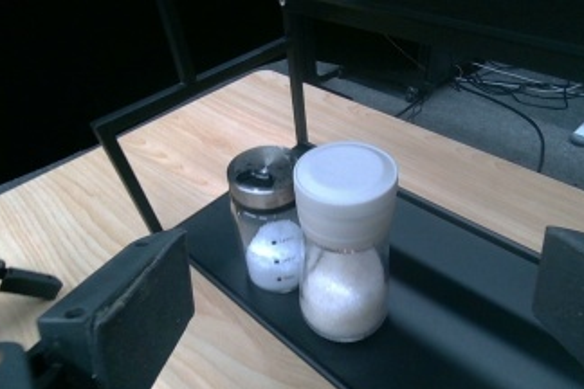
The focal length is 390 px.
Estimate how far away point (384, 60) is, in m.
1.961
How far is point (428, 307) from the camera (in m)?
0.309
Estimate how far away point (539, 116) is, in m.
1.841
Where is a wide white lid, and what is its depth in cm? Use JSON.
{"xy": [346, 171], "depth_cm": 21.0}
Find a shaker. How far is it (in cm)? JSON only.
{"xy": [258, 171], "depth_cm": 26.5}
